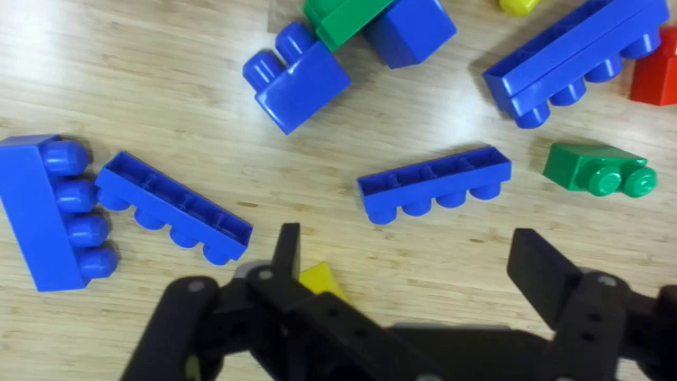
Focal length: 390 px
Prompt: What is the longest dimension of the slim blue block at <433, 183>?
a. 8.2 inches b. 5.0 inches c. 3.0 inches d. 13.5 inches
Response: b

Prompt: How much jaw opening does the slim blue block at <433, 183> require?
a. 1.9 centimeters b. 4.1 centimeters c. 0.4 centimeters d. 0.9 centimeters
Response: b

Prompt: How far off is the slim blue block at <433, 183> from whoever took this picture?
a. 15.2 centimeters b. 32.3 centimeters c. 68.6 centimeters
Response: b

